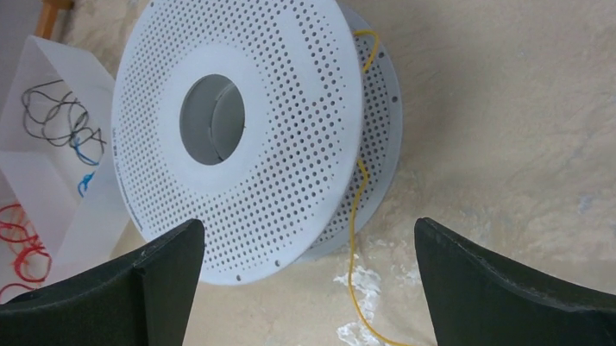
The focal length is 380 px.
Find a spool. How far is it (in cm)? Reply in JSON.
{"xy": [250, 111], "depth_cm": 20.8}
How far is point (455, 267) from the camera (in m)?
0.108
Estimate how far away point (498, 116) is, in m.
0.207
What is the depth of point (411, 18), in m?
0.230
